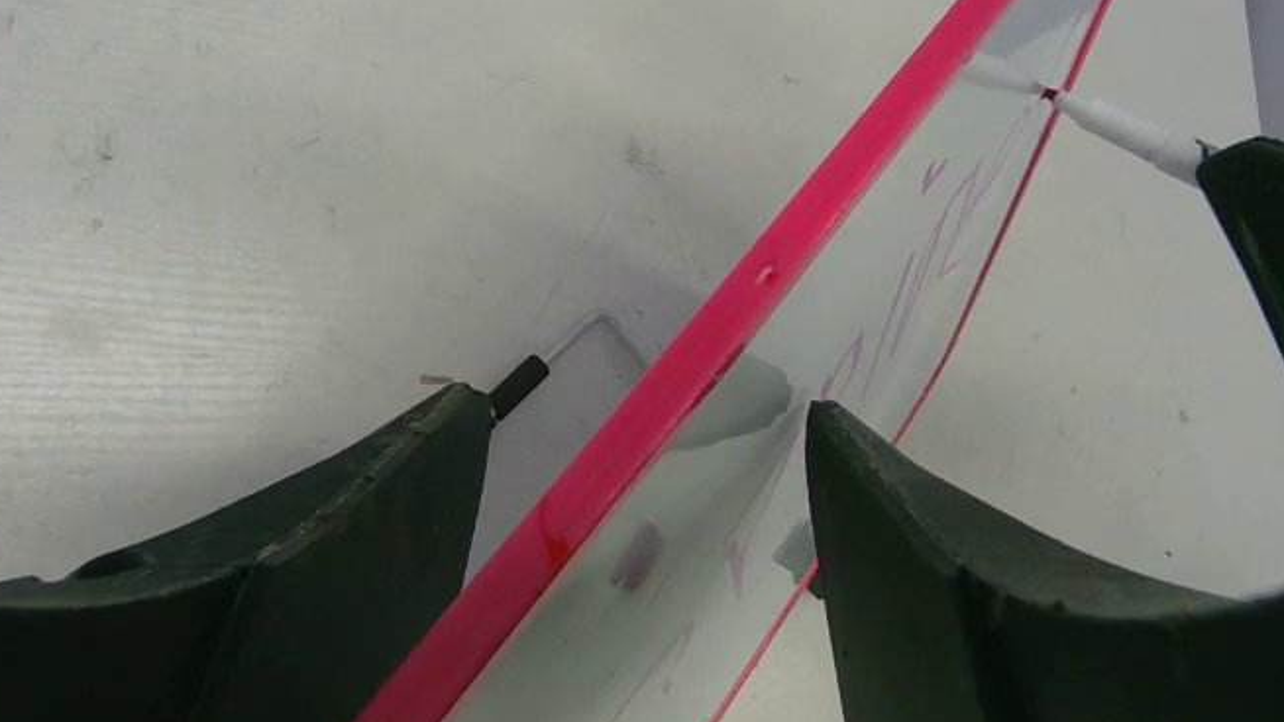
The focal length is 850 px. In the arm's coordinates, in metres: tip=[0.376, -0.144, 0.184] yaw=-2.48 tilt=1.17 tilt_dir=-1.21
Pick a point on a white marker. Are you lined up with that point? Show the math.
White marker: at (1171, 150)
Spot straight below the gripper: (643, 413)
Offset right in the image ≈ 0.123 m
Offset up in the image ≈ 0.065 m
Image right, in the arm's axes = (cos(yaw), sin(yaw)) = (cos(-2.48), sin(-2.48)) = (-0.789, -0.614)
Image up, in the arm's axes = (-sin(yaw), cos(yaw)) = (0.614, -0.789)
Move = offset right × image right + offset up × image up = 0.123 × (-0.789, -0.614) + 0.065 × (0.614, -0.789) = (-0.057, -0.127) m
New position = tip + move = (0.376, -0.144) + (-0.057, -0.127) = (0.319, -0.271) m
Distance to move = √((-0.057)² + (-0.127)²) = 0.139 m
Lined up (within 0.02 m)? 0.139 ≥ 0.02, so no
